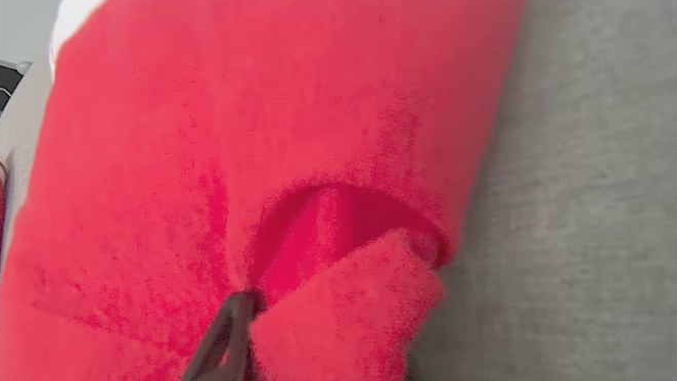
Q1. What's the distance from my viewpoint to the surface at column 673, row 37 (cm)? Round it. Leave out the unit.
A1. 7

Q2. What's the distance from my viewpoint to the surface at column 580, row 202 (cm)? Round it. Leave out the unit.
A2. 7

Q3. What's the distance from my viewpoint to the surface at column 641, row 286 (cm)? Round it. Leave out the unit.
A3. 7

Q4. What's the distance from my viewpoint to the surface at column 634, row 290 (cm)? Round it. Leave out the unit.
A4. 7

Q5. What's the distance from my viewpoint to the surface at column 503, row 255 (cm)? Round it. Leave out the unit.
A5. 8

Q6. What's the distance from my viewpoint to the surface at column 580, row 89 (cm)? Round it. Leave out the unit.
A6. 8

